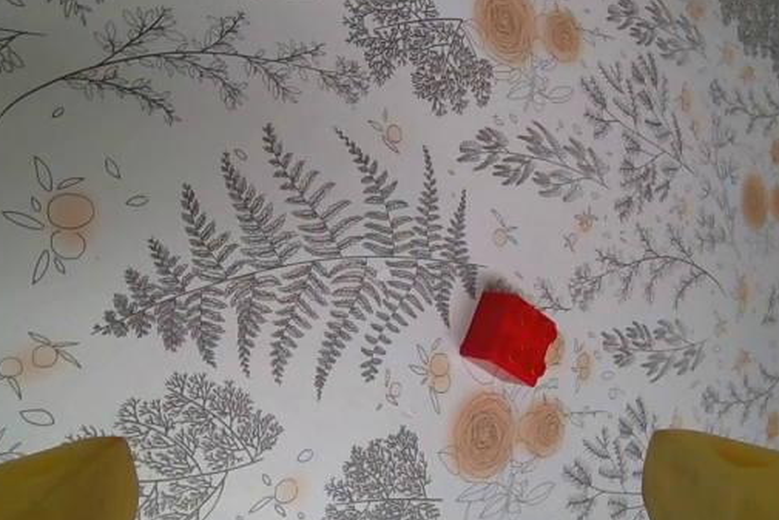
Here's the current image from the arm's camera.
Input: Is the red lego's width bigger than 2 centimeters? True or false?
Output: True
